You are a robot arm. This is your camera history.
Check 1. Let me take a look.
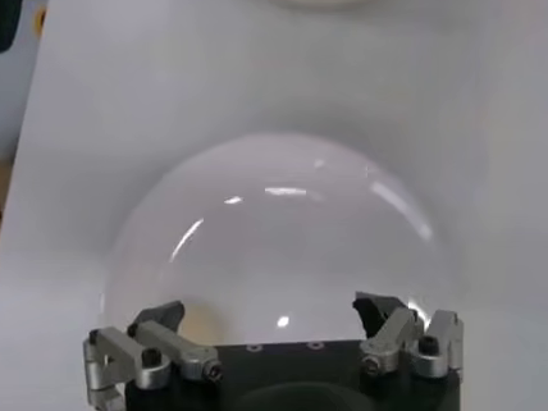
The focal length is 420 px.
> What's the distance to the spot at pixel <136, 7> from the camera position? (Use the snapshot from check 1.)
about 38.7 cm
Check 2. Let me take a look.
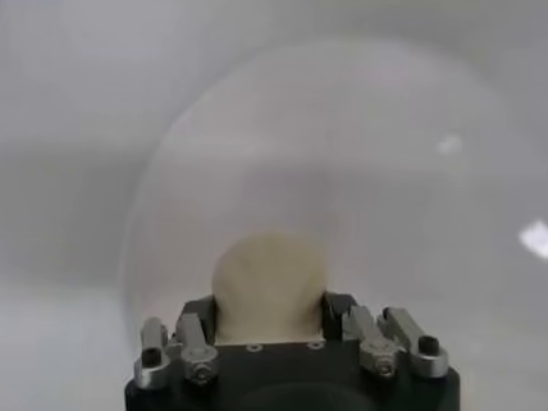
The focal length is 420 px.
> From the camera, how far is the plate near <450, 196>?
about 32.1 cm
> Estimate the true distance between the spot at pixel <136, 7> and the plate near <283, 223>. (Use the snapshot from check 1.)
about 24.5 cm
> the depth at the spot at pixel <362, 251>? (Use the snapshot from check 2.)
about 31.1 cm
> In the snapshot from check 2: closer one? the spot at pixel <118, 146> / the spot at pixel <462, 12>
the spot at pixel <118, 146>
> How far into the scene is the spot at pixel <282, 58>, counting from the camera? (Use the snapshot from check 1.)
about 41.1 cm
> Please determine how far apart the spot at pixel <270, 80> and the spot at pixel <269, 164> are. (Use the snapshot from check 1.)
about 8.5 cm
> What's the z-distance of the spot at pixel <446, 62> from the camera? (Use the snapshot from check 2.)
about 33.0 cm
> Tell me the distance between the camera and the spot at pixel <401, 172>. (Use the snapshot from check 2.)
about 31.6 cm
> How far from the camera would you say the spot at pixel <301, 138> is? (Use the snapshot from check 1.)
about 40.3 cm
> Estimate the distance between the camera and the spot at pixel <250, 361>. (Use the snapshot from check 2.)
about 15.4 cm
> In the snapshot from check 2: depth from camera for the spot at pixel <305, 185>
about 30.4 cm
